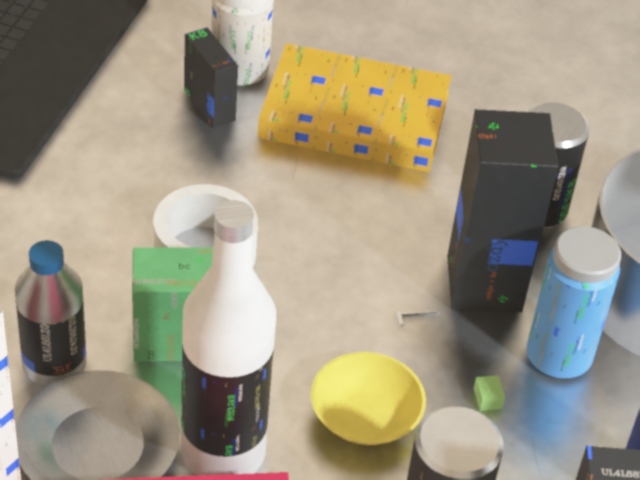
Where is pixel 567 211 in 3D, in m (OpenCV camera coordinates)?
(0.256, -0.029, 1.665)

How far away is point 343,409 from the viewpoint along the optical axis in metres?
1.48

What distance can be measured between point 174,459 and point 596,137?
2.063 feet

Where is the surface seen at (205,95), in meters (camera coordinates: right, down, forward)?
(-0.123, -0.155, 1.723)

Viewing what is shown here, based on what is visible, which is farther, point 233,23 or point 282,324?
point 233,23

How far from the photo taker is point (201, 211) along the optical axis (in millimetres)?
1617

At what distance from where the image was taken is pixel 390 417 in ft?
4.85

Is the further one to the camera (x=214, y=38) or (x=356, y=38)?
(x=356, y=38)

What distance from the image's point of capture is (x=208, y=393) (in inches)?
52.42

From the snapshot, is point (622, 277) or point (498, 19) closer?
point (622, 277)

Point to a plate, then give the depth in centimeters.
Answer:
(97,429), 144.5 centimeters

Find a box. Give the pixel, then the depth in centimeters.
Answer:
(210,77), 169.4 centimeters

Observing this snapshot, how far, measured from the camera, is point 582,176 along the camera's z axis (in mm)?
1725

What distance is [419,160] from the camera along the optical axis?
67.08 inches

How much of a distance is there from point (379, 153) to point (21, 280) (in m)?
0.46

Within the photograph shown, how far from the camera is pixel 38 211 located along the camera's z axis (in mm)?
1632

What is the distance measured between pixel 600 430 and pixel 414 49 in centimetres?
55.7

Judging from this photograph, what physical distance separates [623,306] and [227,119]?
48.0cm

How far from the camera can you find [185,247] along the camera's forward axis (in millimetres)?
1478
